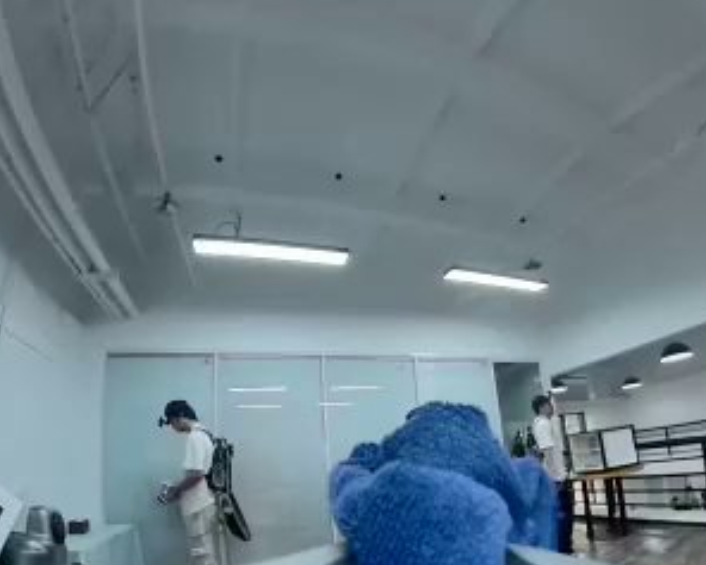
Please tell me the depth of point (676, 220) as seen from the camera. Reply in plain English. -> Close to 9.7 feet.
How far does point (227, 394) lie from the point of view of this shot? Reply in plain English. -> Roughly 11.0 feet from the viewpoint.
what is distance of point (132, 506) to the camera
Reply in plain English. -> 8.9 feet.
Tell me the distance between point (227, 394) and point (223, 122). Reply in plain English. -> About 7.7 feet, straight-line.
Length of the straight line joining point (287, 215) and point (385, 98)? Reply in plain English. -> I'd say 4.9 feet.
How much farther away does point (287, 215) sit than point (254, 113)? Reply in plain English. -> It's 3.0 feet deeper.
